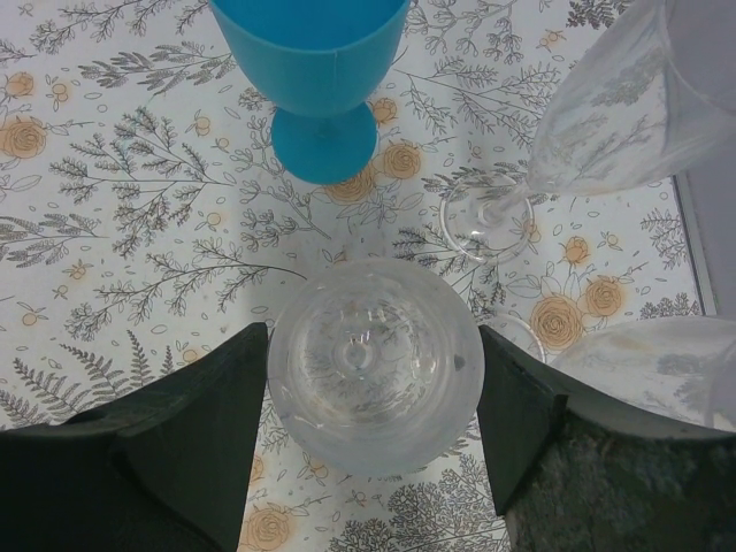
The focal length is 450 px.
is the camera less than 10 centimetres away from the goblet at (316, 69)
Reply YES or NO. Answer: NO.
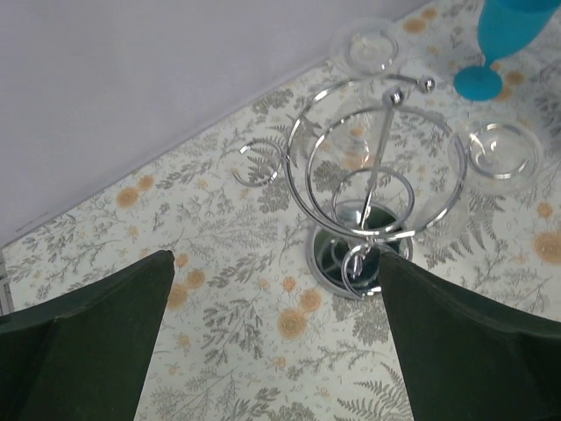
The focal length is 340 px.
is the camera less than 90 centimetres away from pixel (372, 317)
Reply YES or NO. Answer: YES.
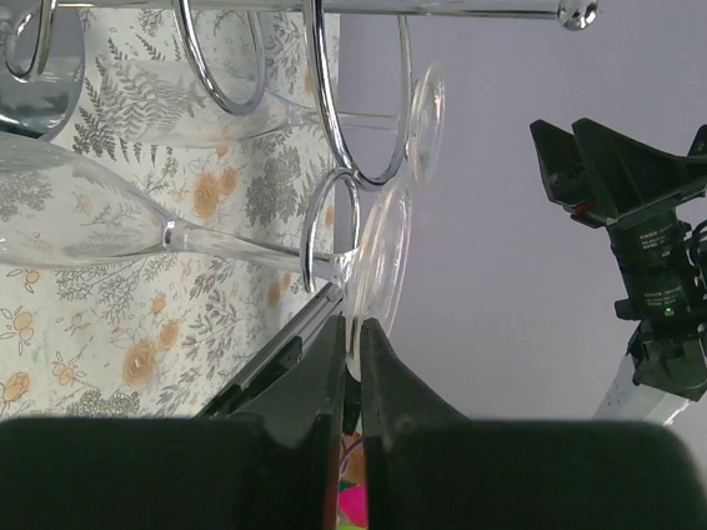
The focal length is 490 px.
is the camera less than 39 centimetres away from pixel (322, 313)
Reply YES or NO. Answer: NO.
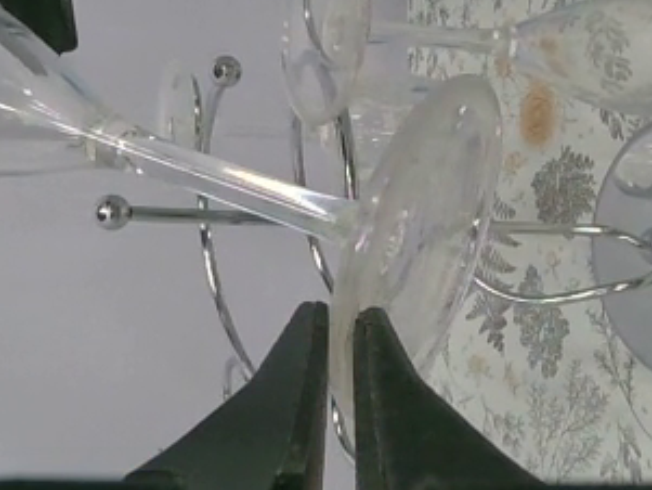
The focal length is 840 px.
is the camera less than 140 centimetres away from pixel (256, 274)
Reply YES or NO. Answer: YES.
